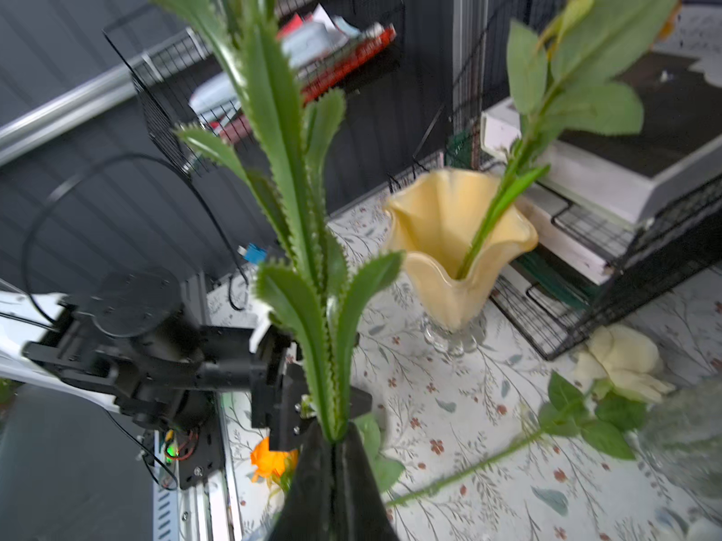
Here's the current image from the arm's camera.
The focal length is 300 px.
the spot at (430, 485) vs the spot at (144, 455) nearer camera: The spot at (430, 485)
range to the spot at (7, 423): 568 millimeters
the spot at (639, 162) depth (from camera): 252 millimeters
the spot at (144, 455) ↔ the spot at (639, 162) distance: 685 millimeters
